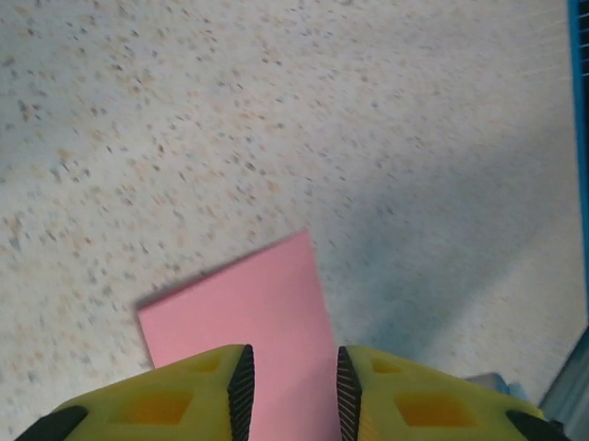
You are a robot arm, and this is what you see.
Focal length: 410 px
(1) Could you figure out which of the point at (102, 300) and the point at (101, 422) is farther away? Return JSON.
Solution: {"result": "point at (102, 300)"}
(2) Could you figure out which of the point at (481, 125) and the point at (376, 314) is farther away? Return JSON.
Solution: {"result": "point at (481, 125)"}
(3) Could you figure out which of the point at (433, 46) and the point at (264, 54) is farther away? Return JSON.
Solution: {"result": "point at (433, 46)"}
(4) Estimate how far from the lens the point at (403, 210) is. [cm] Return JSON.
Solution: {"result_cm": 28.1}
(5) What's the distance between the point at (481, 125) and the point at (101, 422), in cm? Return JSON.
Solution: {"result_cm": 36.2}
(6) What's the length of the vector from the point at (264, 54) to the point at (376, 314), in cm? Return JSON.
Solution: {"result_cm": 16.9}
